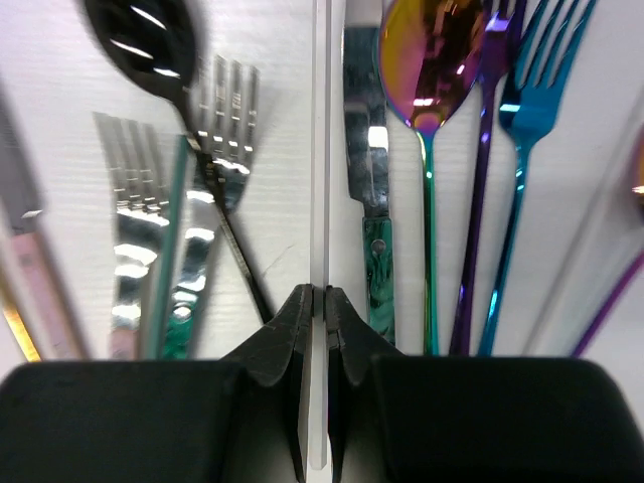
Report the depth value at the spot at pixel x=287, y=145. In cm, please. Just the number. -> 16.7
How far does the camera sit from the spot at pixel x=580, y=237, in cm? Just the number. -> 17.1
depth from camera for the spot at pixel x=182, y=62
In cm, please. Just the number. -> 14.9
